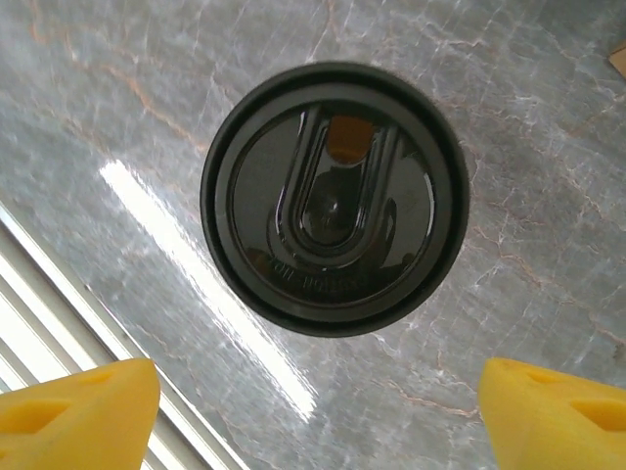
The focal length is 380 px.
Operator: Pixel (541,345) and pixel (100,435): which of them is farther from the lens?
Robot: pixel (541,345)
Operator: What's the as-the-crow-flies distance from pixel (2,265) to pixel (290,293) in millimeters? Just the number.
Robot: 237
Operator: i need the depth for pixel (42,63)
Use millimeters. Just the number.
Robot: 240
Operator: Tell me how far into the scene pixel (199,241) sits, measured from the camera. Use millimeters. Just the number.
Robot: 243
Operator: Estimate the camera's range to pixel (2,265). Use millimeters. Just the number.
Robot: 248
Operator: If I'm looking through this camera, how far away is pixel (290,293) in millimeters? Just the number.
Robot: 117
